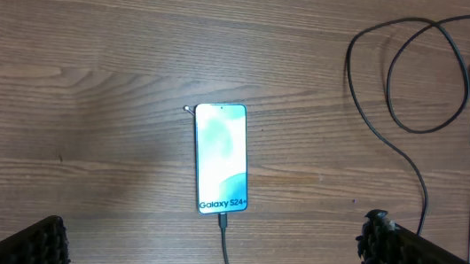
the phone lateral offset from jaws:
Right 2.2 centimeters.
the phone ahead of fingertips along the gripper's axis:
28.5 centimeters.
